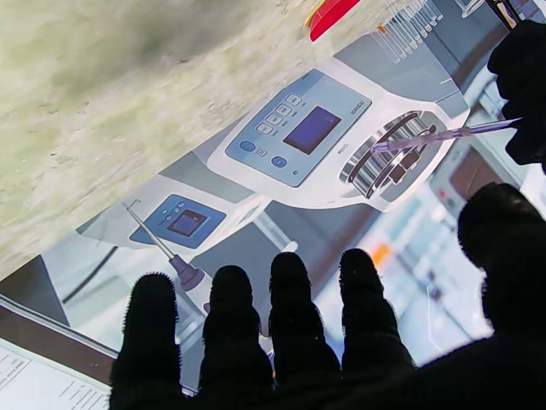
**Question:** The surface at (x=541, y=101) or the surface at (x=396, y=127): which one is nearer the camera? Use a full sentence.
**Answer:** Of the surface at (x=541, y=101) and the surface at (x=396, y=127), the lower depth value goes to the surface at (x=541, y=101).

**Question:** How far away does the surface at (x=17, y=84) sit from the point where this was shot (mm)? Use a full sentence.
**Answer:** The surface at (x=17, y=84) lies at roughly 173 mm from the camera.

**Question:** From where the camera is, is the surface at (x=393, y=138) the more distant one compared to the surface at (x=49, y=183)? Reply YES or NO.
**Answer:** YES.

